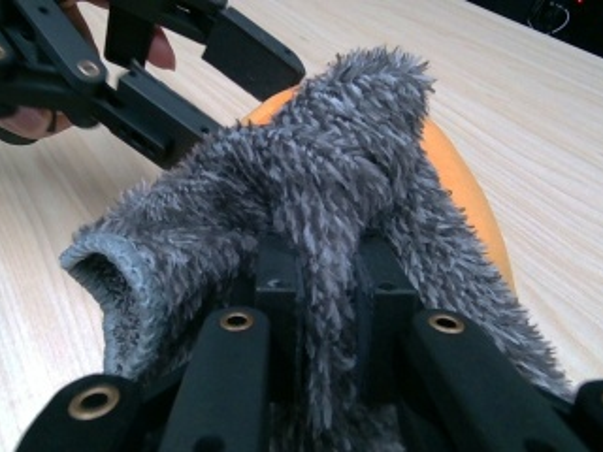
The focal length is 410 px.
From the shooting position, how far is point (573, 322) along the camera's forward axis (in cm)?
21.8

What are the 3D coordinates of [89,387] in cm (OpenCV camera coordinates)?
(-3.1, 2.4, 5.8)

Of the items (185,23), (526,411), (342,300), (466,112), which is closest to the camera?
(526,411)

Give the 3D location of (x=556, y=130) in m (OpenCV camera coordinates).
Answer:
(0.204, -0.076, 0.340)

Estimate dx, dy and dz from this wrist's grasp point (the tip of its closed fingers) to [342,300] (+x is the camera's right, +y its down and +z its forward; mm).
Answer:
(6, 6, -31)

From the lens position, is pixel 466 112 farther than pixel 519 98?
No

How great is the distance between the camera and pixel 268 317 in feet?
0.236

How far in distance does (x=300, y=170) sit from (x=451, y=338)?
4.1cm

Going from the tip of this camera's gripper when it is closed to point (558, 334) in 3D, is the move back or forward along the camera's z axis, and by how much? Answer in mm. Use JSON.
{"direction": "forward", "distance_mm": 100}

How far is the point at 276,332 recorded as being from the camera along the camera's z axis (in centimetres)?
7.3

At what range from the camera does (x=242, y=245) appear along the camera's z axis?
89 mm

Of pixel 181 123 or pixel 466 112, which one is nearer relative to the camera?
pixel 181 123

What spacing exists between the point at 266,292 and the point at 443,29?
1.562 feet

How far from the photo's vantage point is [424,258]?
97mm

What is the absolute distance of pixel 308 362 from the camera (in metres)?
0.079

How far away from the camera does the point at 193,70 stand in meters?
0.348

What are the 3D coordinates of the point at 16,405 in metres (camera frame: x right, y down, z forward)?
(-0.117, 0.074, 0.159)

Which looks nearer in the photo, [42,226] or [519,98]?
[42,226]

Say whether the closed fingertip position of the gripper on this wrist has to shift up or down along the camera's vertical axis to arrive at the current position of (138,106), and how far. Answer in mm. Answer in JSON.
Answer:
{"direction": "up", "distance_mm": 43}

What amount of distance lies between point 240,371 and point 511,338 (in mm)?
68

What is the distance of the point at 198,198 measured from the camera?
0.090 m

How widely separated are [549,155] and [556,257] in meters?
0.105

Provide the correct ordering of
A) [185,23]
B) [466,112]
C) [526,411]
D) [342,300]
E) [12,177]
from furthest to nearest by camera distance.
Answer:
1. [466,112]
2. [12,177]
3. [185,23]
4. [342,300]
5. [526,411]

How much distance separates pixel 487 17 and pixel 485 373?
1.781ft

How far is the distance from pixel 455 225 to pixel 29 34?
0.430 feet

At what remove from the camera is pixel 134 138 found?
4.73 inches

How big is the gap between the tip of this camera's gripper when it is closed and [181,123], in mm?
52
